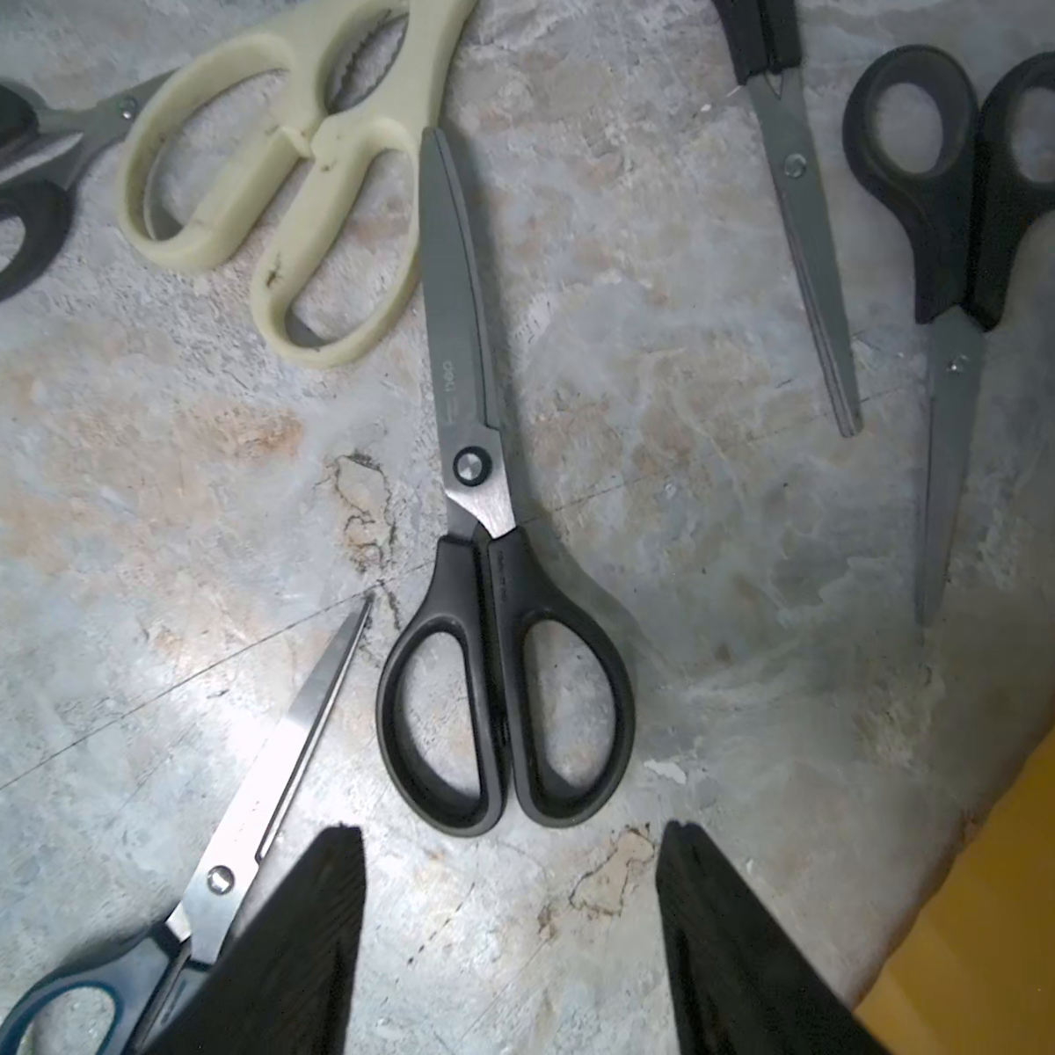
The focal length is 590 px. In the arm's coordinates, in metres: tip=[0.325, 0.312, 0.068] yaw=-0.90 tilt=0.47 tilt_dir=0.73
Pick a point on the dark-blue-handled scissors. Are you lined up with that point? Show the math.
Dark-blue-handled scissors: pixel (969, 207)
Where the gripper would land: (509, 727)
Error right in the image ~ 0.119 m
Error up in the image ~ 0.129 m
Image right, in the arm's axes = (cos(yaw), sin(yaw)) = (cos(-0.90), sin(-0.90)) = (0.622, -0.783)
Image up, in the arm's axes = (-sin(yaw), cos(yaw)) = (0.783, 0.622)
Move = error right * image right + error up * image up = 0.119 * (0.622, -0.783) + 0.129 * (0.783, 0.622) = (0.175, -0.013) m
Goal = tip + move = (0.325, 0.312) + (0.175, -0.013) = (0.500, 0.299) m
Length of the move = sqrt(0.175**2 + (-0.013)**2) = 0.175 m
Lined up (within 0.02 m)? 0.175 >= 0.02, so no
